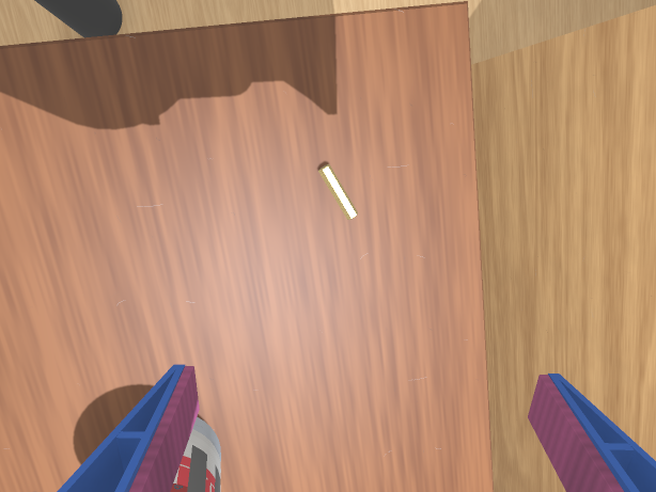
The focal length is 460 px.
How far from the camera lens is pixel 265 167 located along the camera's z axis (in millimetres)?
275

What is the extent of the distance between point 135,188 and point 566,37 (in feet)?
1.837

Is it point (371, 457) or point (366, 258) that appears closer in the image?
point (366, 258)

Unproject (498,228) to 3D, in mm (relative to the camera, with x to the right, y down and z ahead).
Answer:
(298, -30, 800)

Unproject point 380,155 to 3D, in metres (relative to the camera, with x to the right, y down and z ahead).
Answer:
(0.033, -0.057, 0.288)

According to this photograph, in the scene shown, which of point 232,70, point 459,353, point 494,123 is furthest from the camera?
point 494,123

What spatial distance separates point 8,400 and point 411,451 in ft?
0.891

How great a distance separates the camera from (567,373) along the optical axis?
686 mm

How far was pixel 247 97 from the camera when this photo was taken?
26.4cm

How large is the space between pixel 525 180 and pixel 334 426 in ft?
1.751

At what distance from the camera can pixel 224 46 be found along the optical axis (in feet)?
0.839

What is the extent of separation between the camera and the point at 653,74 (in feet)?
1.535

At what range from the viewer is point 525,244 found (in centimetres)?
73.2

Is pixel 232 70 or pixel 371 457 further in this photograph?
pixel 371 457

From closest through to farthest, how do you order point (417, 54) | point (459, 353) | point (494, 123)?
point (417, 54), point (459, 353), point (494, 123)

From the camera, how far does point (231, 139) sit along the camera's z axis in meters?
0.267

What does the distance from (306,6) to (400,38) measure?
2.283 feet

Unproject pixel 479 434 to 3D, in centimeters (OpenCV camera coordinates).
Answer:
(11.7, 14.6, 35.3)

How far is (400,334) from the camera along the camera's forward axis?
1.046 ft

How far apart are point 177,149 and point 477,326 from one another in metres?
0.235

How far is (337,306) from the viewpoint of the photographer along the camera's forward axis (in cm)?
30.4

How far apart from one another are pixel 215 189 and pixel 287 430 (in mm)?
173

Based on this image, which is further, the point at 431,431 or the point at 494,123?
the point at 494,123
